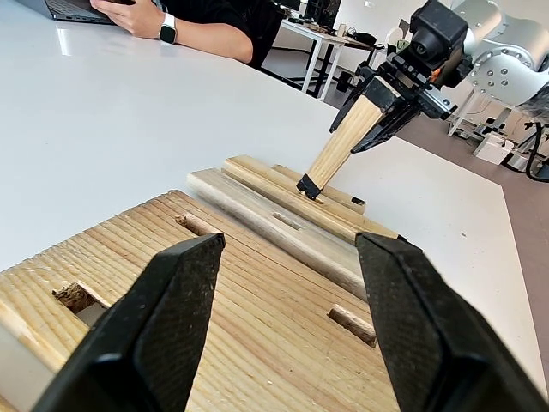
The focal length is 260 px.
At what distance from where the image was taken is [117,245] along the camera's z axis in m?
0.167

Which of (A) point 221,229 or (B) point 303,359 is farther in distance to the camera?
(A) point 221,229

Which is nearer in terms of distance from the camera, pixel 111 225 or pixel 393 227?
pixel 111 225

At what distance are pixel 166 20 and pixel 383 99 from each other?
70.8 centimetres

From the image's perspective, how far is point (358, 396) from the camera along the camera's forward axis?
14.3cm

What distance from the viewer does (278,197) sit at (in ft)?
0.931

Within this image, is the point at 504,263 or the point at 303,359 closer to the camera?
the point at 303,359

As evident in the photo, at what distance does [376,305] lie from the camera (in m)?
0.080

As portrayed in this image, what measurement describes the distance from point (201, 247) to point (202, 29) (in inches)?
33.71

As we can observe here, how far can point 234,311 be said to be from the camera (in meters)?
0.161

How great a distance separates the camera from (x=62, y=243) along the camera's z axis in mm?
155

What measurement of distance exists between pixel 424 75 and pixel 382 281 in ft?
0.768

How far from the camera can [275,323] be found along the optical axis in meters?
0.163

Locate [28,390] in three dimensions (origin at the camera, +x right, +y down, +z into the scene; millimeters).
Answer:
(-116, 77, 116)

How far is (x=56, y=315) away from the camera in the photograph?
0.125 meters

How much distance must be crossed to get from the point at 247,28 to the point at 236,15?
4.3 centimetres

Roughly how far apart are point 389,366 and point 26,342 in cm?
15.4

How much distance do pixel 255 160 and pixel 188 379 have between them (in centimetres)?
27.8

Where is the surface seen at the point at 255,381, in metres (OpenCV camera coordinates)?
(-0.014, 0.081, 0.134)

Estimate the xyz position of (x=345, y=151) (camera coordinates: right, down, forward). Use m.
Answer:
(0.062, -0.070, 0.256)

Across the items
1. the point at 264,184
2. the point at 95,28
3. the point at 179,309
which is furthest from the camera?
the point at 95,28

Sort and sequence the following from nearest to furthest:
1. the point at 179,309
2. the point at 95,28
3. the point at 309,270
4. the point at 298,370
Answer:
the point at 179,309, the point at 298,370, the point at 309,270, the point at 95,28

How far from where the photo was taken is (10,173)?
9.10 inches
